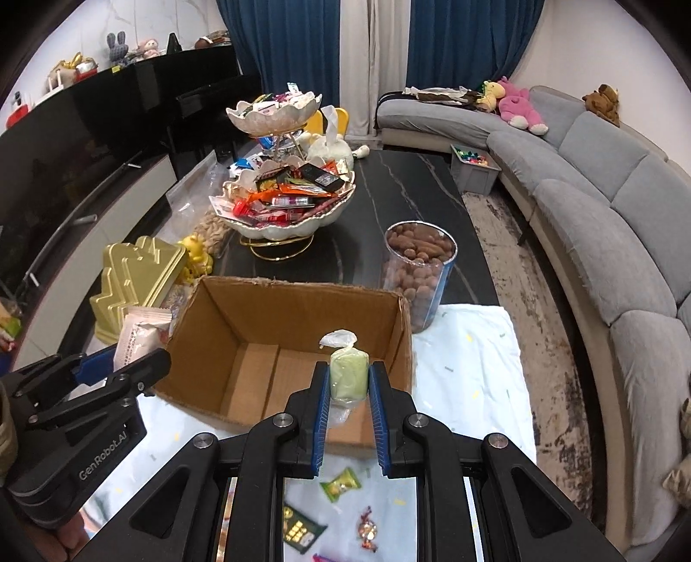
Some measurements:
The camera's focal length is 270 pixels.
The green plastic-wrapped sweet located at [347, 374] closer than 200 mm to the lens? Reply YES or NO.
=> YES.
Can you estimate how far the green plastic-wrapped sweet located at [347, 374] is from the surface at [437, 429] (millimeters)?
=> 52 mm.
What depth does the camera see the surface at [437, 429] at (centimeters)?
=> 6.8 cm.
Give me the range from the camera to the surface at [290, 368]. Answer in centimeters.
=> 35.7 cm.
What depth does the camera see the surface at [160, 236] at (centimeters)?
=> 125.3 cm.
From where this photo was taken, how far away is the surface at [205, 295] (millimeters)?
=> 285 mm.
